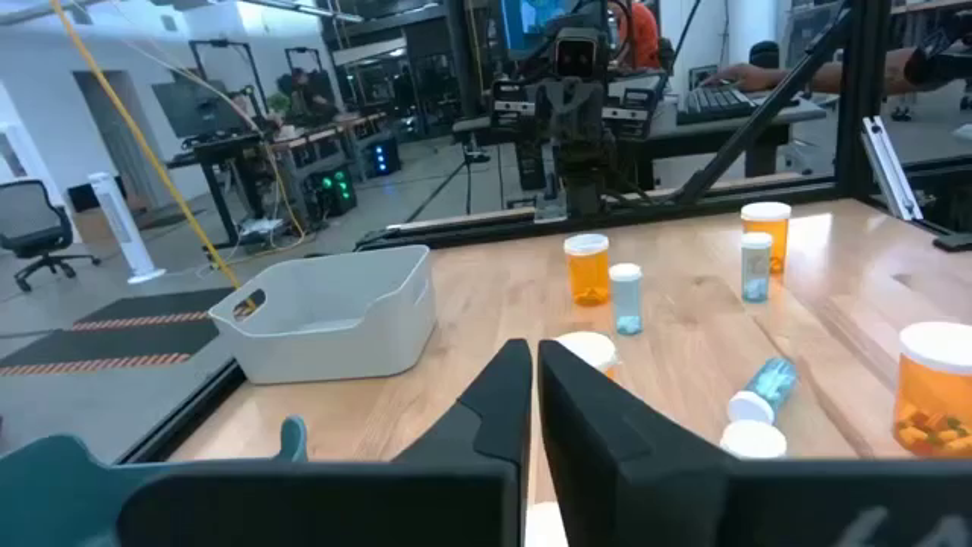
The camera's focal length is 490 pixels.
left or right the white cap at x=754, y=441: right
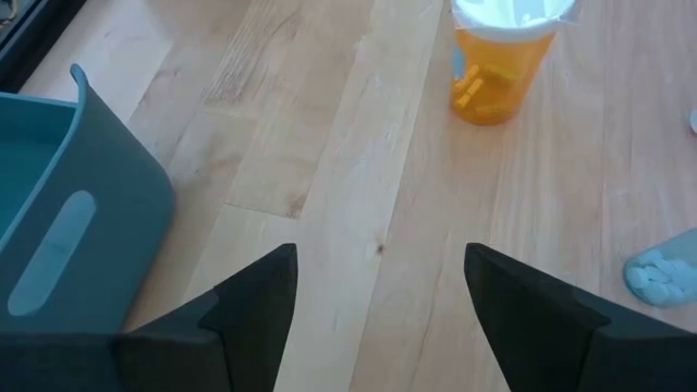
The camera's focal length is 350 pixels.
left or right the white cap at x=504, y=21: right
